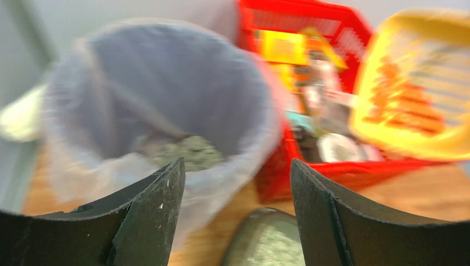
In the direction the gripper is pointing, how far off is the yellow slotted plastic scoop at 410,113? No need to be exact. 6 cm
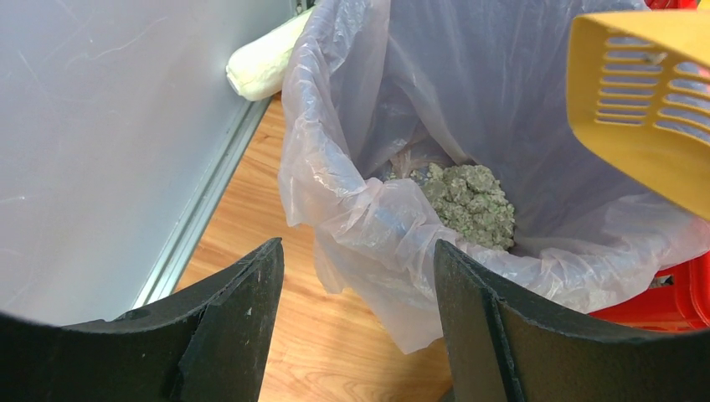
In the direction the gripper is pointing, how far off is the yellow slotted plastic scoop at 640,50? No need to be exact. 6 cm
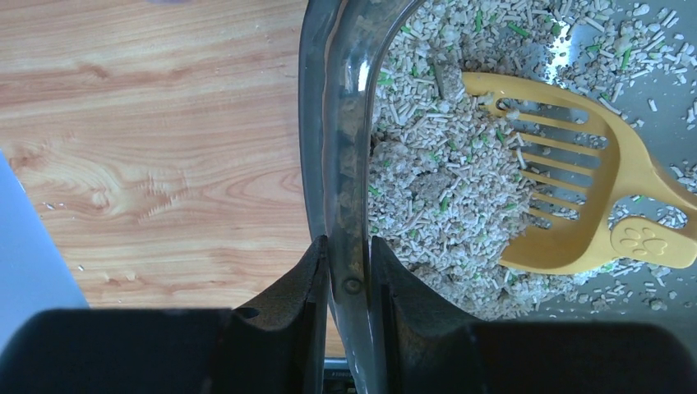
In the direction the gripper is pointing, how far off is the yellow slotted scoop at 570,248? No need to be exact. 3 cm
